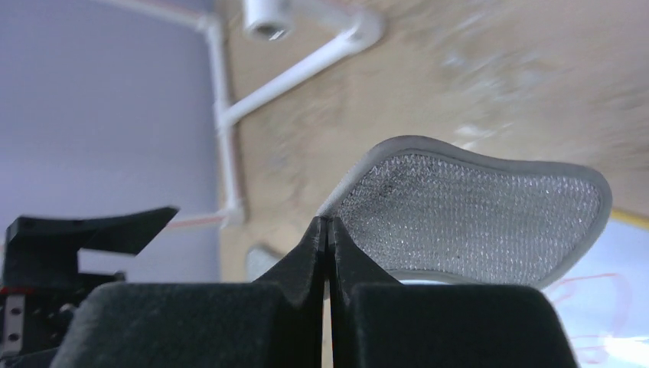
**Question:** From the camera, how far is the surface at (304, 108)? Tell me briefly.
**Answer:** Seen from the camera, the surface at (304, 108) lies at a depth of 49.1 centimetres.

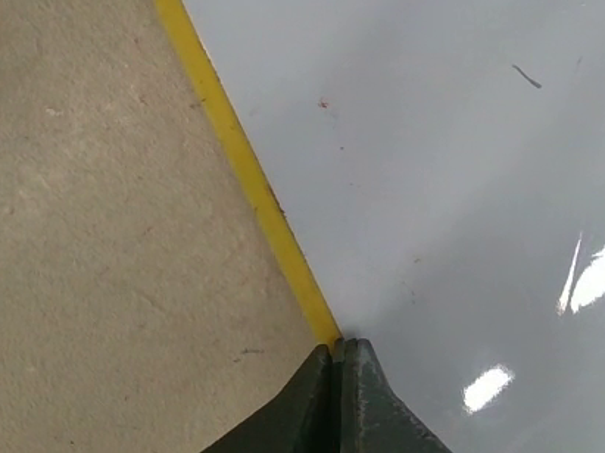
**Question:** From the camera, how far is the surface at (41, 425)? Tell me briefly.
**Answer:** Seen from the camera, the surface at (41, 425) lies at a depth of 16.6 centimetres.

